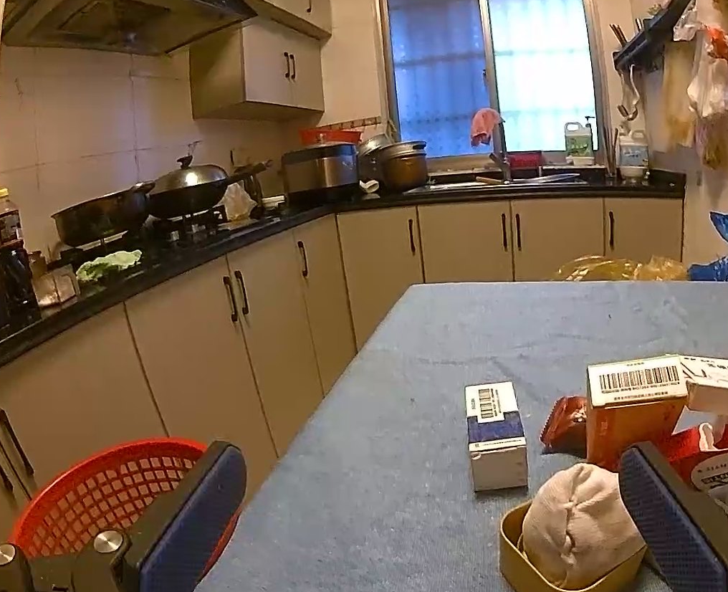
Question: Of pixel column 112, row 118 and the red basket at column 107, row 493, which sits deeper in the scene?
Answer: Pixel column 112, row 118

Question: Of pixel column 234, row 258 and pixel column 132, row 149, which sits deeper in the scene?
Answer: Pixel column 132, row 149

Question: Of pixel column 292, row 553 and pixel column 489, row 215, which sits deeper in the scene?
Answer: Pixel column 489, row 215

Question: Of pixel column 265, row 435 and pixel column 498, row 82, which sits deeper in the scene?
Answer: Pixel column 498, row 82

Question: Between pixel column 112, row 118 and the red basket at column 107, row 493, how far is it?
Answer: Roughly 1.43 m

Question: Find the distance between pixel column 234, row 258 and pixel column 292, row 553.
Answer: Roughly 1.08 m

